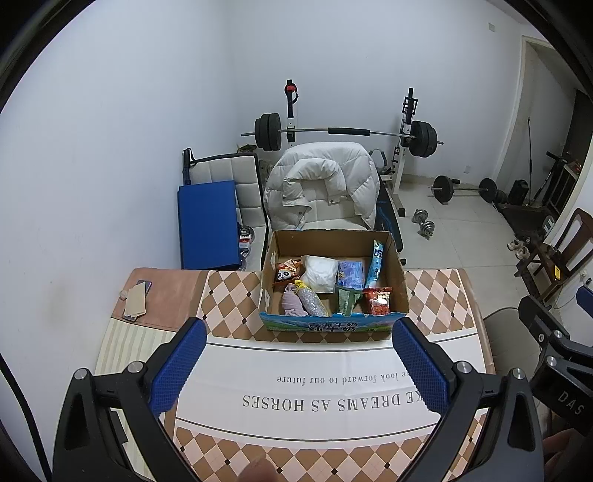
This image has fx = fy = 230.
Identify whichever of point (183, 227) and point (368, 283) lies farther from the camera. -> Point (183, 227) is the farther one.
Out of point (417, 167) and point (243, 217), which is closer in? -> That would be point (243, 217).
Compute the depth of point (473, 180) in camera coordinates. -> 80.6 inches or so.
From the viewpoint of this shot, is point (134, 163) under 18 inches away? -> no
